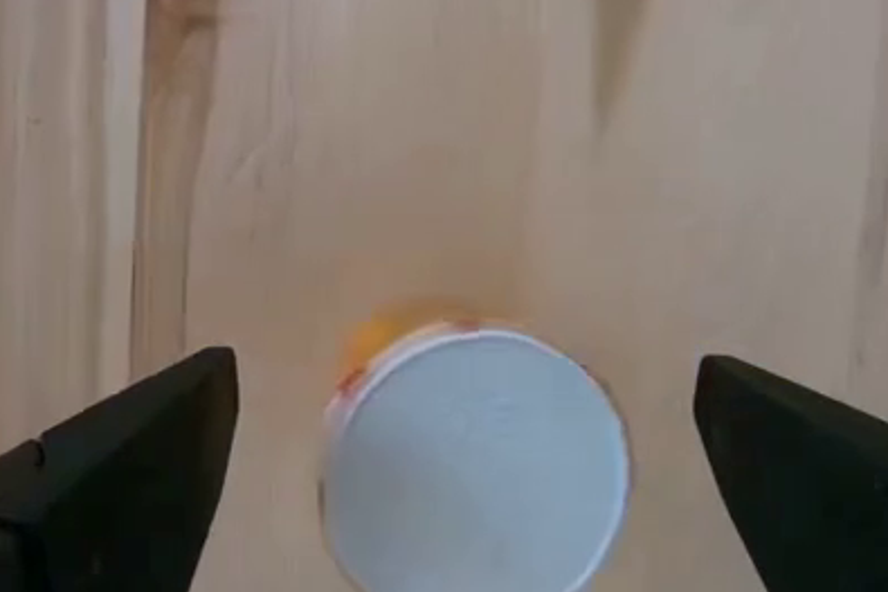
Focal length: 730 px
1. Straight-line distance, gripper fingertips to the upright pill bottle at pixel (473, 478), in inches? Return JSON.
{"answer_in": 0.5}
